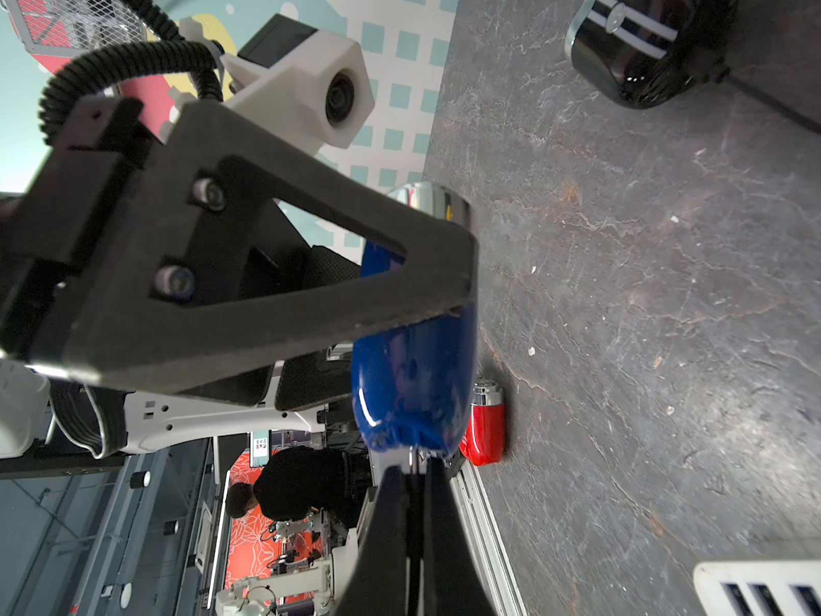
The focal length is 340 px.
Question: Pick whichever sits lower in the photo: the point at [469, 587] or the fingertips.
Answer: The point at [469, 587].

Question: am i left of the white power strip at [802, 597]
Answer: Yes.

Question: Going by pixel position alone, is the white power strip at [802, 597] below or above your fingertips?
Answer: Below.

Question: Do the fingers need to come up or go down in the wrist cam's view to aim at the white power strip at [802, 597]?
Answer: Down.

